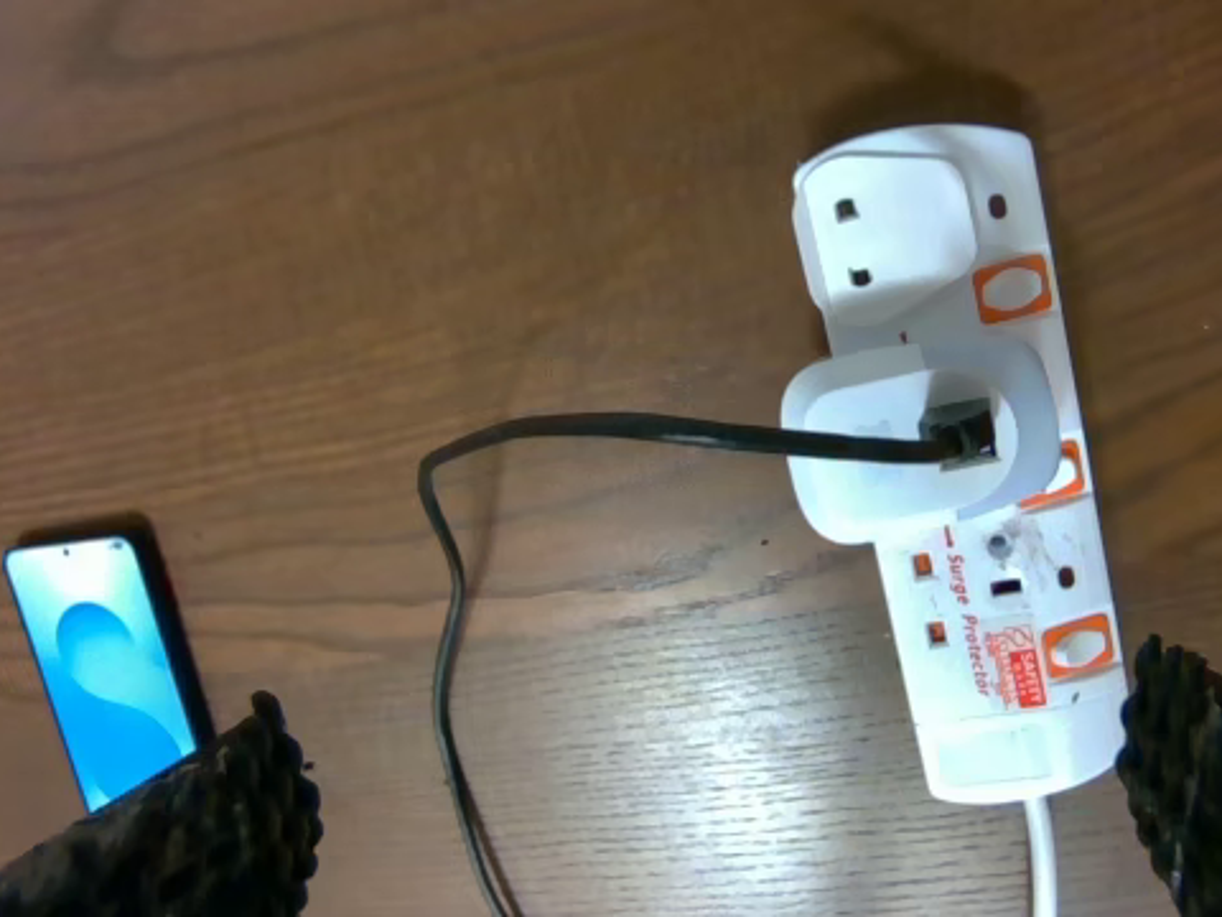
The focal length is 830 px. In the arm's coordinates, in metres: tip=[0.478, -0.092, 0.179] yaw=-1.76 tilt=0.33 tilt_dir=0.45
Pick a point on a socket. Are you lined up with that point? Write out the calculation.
Socket: at (963, 485)
Where the gripper would land: (789, 505)
Error right in the image ≈ 0.044 m
Error up in the image ≈ 0.008 m
Image right, in the arm's axes = (cos(yaw), sin(yaw)) = (cos(-1.76), sin(-1.76)) = (-0.188, -0.982)
Image up, in the arm's axes = (-sin(yaw), cos(yaw)) = (0.982, -0.188)
Move = error right × image right + error up × image up = 0.044 × (-0.188, -0.982) + 0.008 × (0.982, -0.188) = (0.000, -0.045) m
Goal = tip + move = (0.478, -0.092) + (0.000, -0.045) = (0.478, -0.137) m
Length of the move = √(0.000² + (-0.045)²) = 0.045 m
Lined up (within 0.02 m)? 0.045 ≥ 0.02, so no
